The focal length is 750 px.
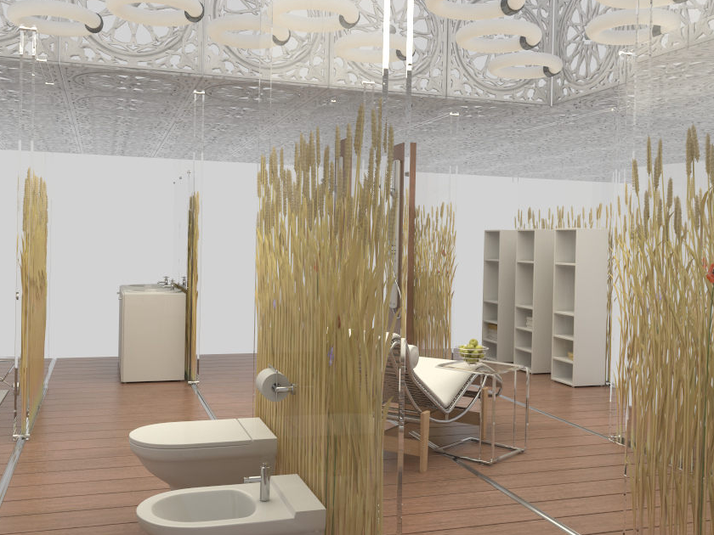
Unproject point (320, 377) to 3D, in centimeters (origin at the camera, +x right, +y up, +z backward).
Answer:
(-13, -39, -267)

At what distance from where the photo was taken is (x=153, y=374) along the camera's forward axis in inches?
266

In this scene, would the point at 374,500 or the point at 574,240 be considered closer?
the point at 374,500

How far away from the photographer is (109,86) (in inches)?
294

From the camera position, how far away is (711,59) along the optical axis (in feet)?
8.56

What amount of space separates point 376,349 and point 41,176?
3992 mm

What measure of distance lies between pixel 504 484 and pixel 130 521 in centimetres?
195

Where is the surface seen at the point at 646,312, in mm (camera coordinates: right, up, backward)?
(1111, -171, -2914)

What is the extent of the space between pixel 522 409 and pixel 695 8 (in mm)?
3907

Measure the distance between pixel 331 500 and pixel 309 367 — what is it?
500 mm

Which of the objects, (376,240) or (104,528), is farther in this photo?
(104,528)

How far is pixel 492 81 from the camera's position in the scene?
25.8ft

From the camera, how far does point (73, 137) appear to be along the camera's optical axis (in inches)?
442

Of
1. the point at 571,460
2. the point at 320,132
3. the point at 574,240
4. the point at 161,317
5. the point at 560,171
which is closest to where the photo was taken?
the point at 320,132

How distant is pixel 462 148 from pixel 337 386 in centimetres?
950

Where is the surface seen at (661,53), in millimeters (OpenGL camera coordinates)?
(1148, 809, -2840)

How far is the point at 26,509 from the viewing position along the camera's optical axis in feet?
11.6

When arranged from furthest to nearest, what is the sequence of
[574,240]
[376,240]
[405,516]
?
[574,240]
[405,516]
[376,240]

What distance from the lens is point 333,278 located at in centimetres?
254

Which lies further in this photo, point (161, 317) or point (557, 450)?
point (161, 317)

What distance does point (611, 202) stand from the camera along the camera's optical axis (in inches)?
277

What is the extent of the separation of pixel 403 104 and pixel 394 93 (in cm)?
8

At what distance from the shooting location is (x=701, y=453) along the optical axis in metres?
2.65
